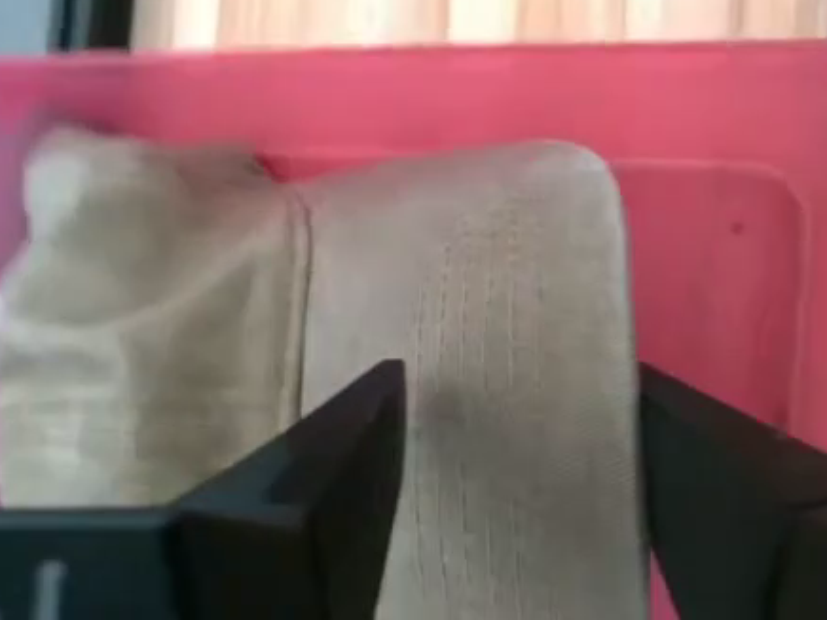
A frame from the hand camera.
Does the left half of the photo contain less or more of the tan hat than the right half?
more
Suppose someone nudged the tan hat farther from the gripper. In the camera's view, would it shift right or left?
left
